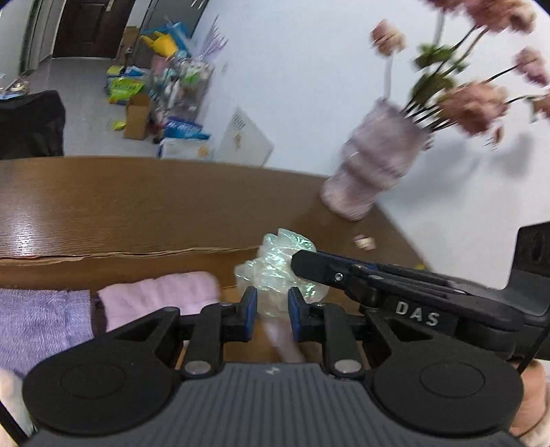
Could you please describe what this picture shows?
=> A black gripper holds a pale, crinkled item over a brown compartmented organizer with folded cloths, with a vase of flowers and a cluttered floor in the background.
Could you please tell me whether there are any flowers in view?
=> Yes, there are flowers in view.
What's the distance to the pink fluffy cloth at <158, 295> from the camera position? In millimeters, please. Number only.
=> 183
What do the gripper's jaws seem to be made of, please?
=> Black plastic
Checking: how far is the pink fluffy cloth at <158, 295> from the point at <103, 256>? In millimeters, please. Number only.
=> 53
